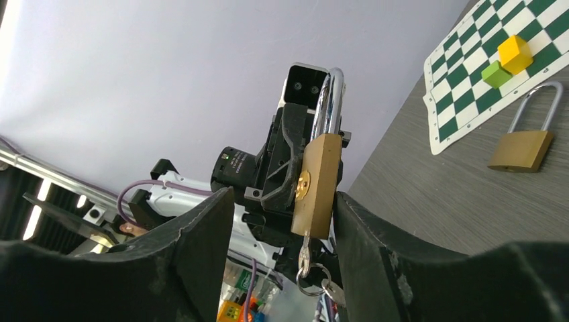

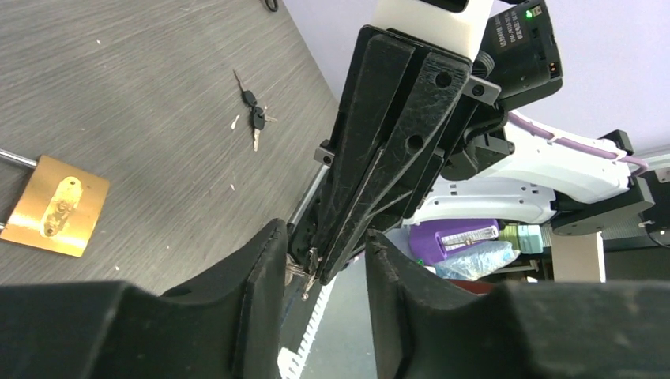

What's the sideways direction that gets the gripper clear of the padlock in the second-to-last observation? left
